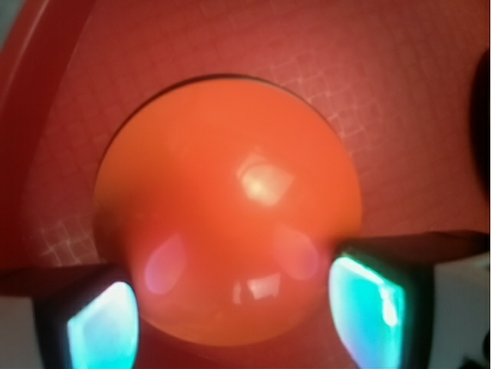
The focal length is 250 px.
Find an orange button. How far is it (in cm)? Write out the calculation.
Position in the image: (230, 208)
Endpoints: (155, 327), (289, 93)
Size in pixels = sqrt((289 - 155)**2 + (327 - 93)**2) = 270 px
Real size ~ 6.8 cm
Depth = focal length * real size / size in pixels = 250 * 6.8 / 270 = 6.3 cm
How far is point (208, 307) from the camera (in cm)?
6.3
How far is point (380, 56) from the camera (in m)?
0.092
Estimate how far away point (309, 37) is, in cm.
9.1
